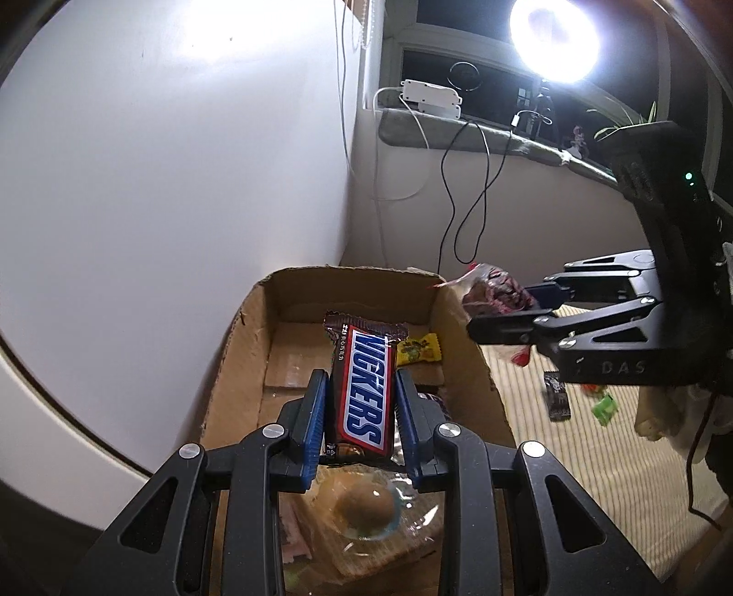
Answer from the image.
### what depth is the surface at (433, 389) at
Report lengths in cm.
I'd say 22.2 cm.

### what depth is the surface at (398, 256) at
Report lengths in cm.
I'd say 69.1 cm.

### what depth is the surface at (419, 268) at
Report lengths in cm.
I'd say 70.2 cm.

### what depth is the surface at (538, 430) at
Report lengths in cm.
I'd say 19.7 cm.

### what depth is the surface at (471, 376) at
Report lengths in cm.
I'd say 19.1 cm.

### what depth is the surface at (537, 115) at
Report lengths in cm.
I'd say 48.6 cm.

